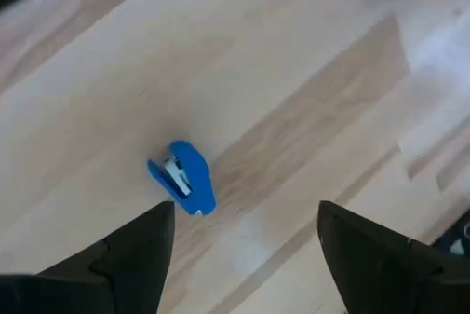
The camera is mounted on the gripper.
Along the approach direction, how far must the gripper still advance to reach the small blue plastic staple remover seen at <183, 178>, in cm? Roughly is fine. 4 cm.
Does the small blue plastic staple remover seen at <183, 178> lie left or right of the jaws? Left.
